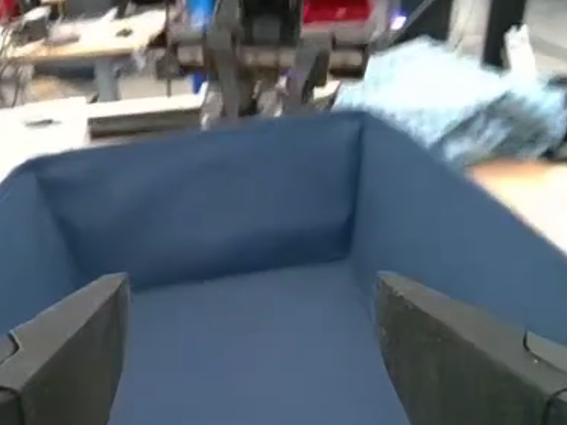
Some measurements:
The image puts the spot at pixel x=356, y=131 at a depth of 39.2 cm.
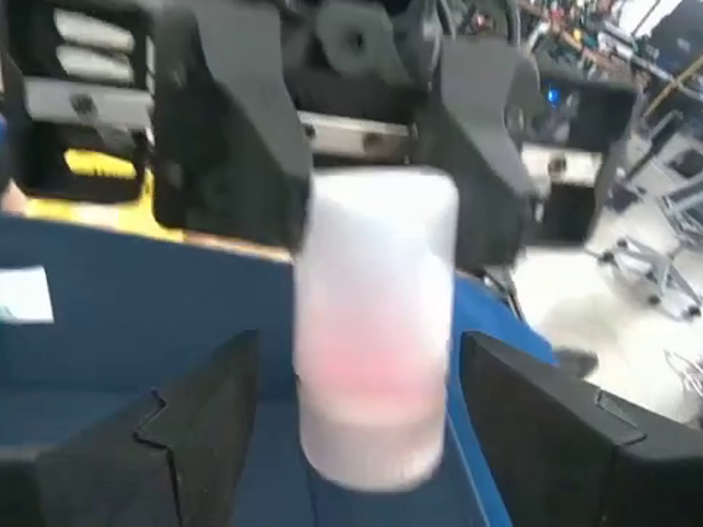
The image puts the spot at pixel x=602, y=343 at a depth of 253.5 cm.
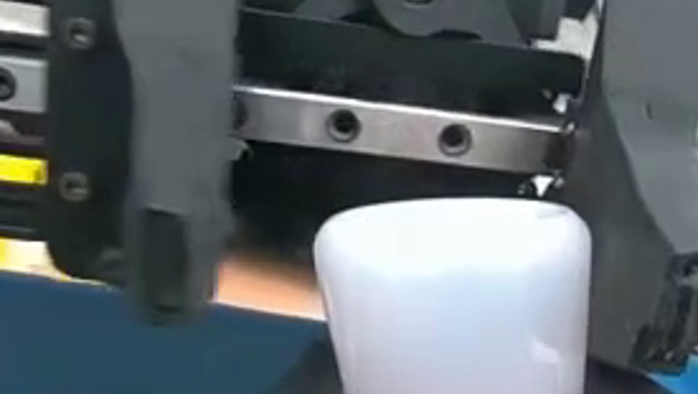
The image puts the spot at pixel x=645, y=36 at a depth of 11.5 cm.
